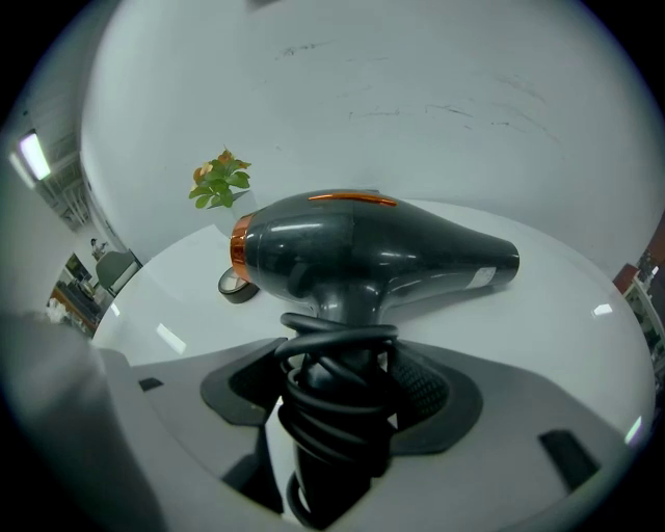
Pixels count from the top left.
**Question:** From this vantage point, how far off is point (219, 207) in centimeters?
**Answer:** ~21.2 cm

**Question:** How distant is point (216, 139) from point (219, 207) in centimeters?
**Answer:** ~24.8 cm

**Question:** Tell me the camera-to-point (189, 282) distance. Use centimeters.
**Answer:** ~16.3 cm

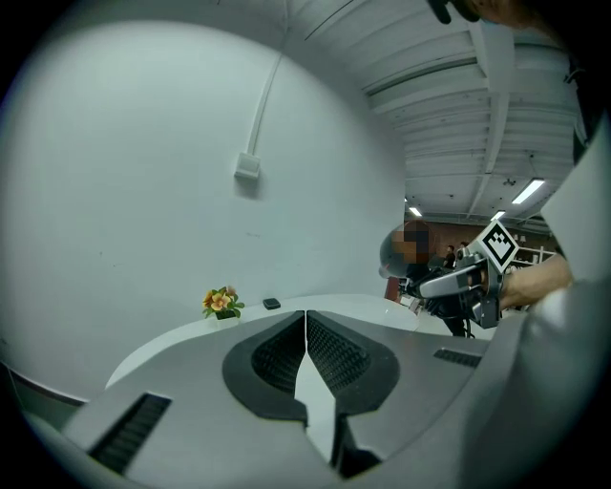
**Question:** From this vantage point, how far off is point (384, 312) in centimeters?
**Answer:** ~61.1 cm

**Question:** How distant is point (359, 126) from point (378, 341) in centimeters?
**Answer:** ~134.5 cm

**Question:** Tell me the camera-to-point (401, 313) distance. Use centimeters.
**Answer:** ~59.6 cm

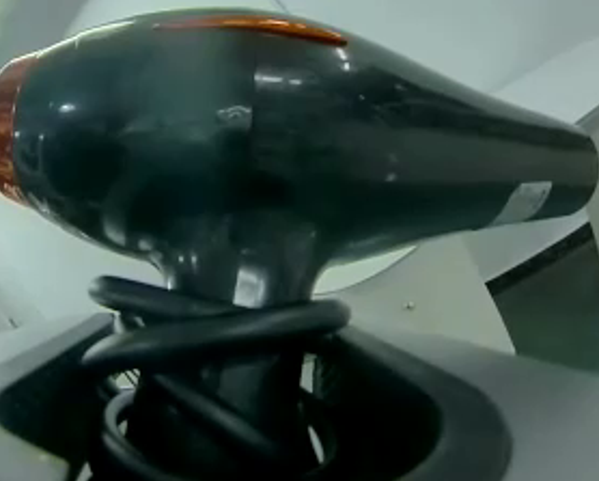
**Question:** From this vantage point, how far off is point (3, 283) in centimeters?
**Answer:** ~220.7 cm

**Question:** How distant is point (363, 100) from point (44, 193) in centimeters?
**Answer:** ~10.1 cm

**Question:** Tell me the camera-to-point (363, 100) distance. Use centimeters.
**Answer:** ~9.1 cm

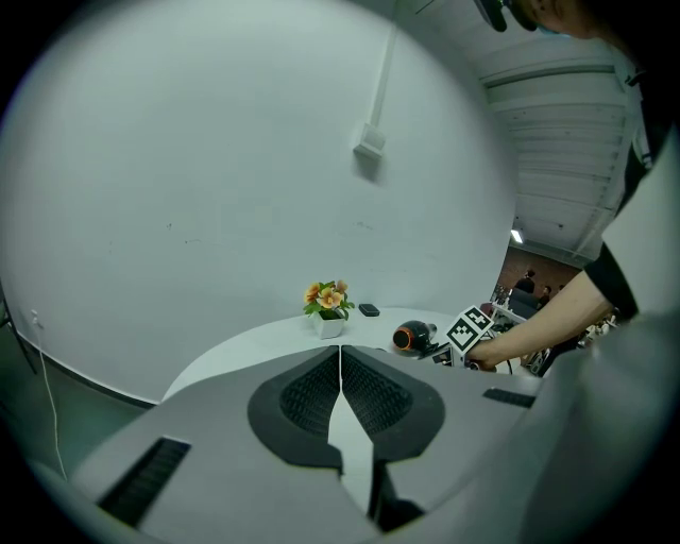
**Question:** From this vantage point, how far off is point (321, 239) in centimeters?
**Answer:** ~47.2 cm

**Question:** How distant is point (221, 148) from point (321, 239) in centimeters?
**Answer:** ~37.0 cm

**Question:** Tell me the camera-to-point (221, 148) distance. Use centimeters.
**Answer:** ~28.8 cm

